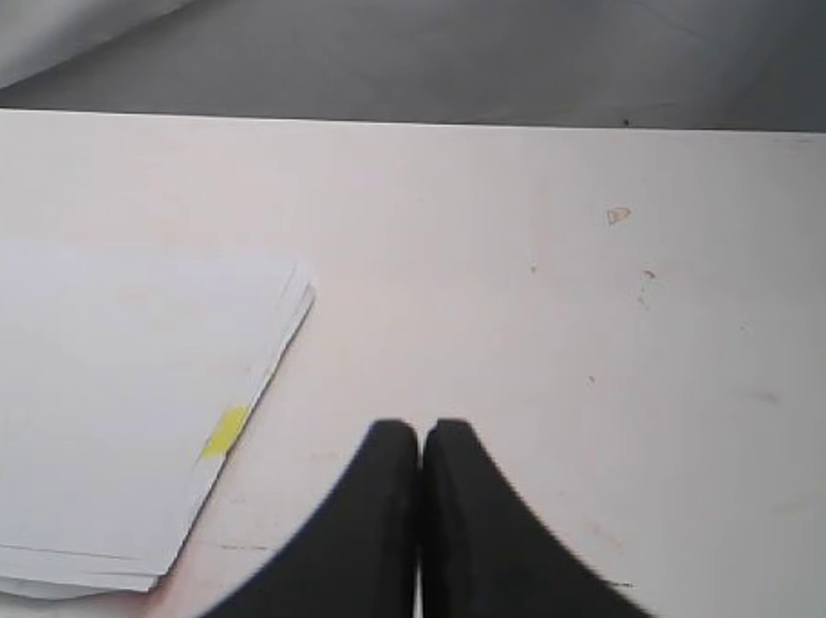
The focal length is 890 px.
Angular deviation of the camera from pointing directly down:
55 degrees
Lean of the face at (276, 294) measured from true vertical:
86 degrees
